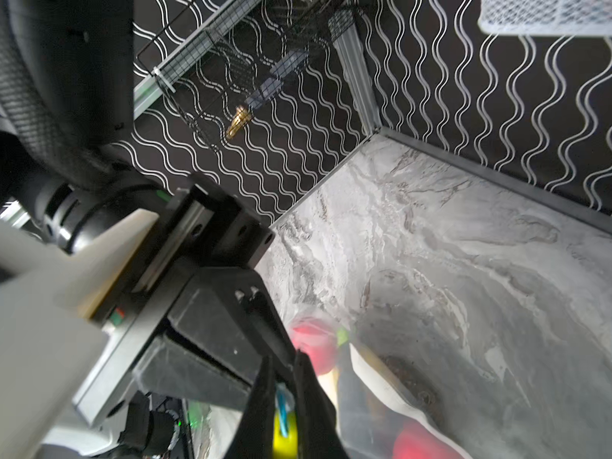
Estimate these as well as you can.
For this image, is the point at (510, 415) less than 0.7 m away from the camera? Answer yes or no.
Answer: Yes
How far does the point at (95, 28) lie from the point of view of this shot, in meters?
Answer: 0.092
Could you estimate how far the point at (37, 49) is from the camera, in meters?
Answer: 0.086
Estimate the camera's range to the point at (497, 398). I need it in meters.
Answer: 0.340
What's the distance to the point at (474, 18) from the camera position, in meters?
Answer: 0.375
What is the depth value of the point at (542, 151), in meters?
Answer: 0.427
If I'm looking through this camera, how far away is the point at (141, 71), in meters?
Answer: 0.406
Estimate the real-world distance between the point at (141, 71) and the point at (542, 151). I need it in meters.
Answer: 0.658
